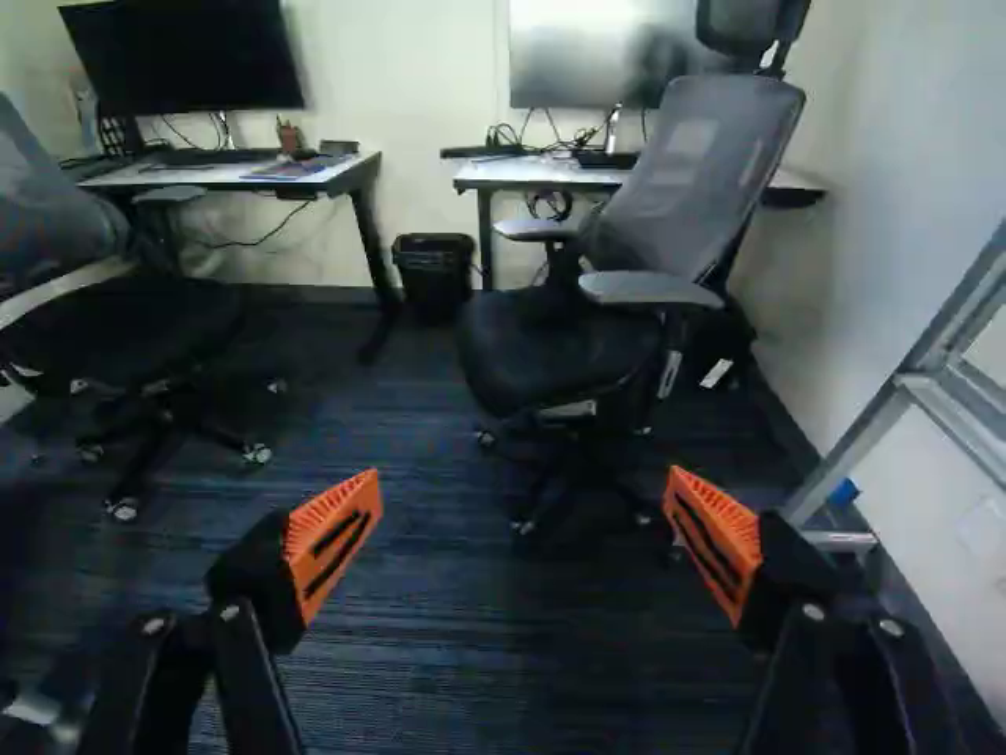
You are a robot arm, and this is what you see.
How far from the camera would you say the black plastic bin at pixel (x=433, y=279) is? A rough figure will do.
roughly 1.79 metres
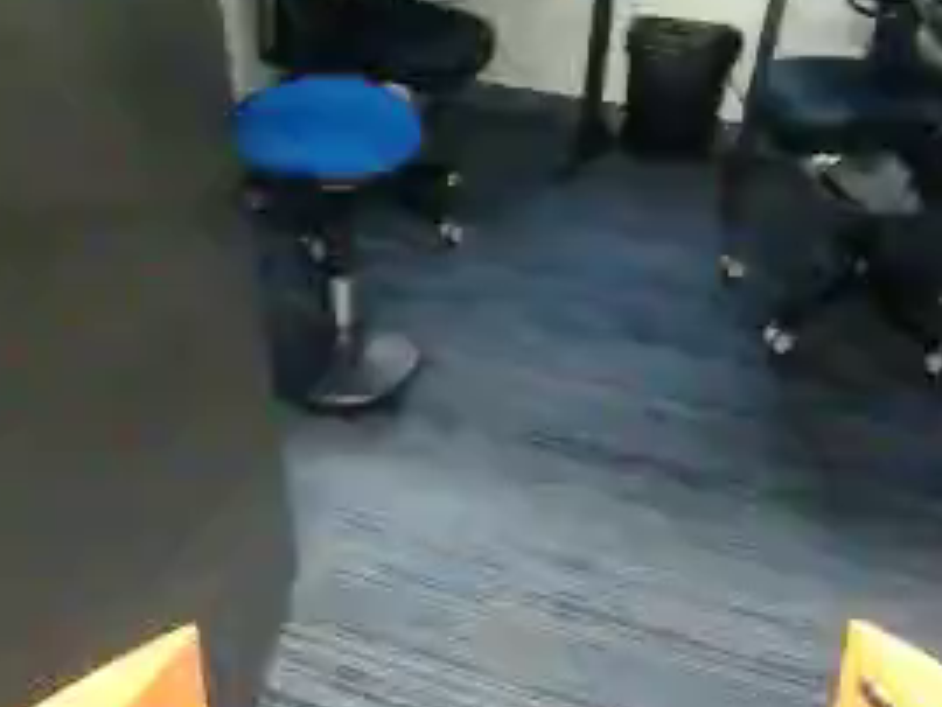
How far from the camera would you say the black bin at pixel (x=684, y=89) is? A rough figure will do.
roughly 2.76 metres
